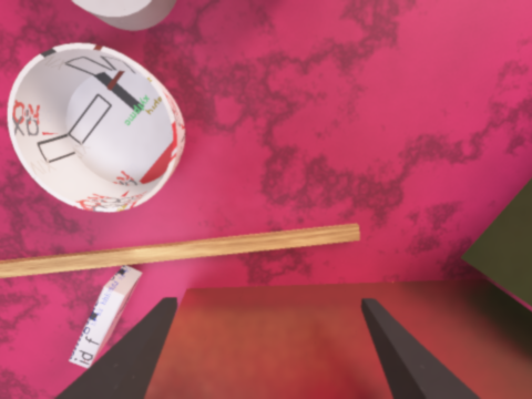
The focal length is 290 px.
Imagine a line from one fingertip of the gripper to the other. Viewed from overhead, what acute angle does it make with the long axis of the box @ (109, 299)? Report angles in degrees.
61
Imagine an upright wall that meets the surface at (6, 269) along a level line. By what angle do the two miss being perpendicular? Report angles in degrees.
1
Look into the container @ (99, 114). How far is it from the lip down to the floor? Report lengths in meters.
0.028
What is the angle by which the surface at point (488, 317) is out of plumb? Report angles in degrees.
0
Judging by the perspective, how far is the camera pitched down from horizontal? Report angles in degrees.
74
